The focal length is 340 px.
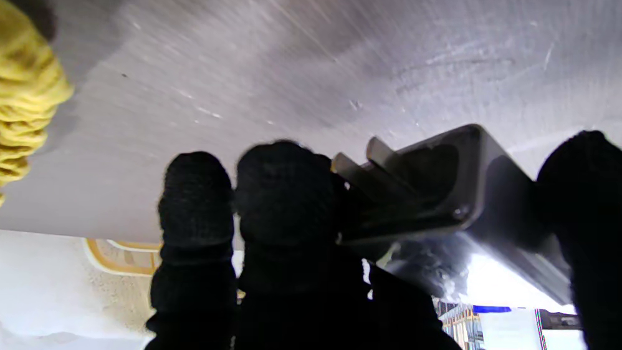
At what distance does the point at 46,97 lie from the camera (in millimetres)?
88

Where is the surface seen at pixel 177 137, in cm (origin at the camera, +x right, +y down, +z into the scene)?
(-6.5, -1.8, 17.0)

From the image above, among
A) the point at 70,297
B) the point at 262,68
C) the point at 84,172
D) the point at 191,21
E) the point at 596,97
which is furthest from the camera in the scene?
the point at 70,297

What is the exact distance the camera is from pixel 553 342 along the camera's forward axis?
2717mm

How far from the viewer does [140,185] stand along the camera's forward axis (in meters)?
0.246

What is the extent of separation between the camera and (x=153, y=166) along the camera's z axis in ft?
0.693

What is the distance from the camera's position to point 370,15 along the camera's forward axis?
9.8 centimetres

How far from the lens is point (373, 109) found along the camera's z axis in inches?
5.86

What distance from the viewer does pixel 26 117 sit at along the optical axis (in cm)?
11.3

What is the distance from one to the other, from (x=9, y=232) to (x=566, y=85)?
0.546 metres

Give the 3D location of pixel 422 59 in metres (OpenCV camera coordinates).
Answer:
(0.039, -0.040, 0.117)

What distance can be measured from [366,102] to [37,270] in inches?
19.05

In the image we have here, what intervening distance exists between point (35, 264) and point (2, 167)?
0.390 m

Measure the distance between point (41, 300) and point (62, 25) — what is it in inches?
18.04

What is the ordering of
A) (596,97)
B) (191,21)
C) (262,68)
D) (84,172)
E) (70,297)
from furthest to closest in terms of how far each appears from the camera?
(70,297), (84,172), (596,97), (262,68), (191,21)

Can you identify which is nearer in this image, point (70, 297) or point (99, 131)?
point (99, 131)

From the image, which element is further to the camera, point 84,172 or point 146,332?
point 146,332

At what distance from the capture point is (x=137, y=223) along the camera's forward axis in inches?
14.71

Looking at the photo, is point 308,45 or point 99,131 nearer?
point 308,45

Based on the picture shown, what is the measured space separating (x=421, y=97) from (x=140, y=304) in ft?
1.788

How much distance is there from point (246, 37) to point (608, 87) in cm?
14.5

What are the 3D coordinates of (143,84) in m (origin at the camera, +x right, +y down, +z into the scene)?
(-0.061, -0.033, 0.128)

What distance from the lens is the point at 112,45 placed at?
0.355 feet
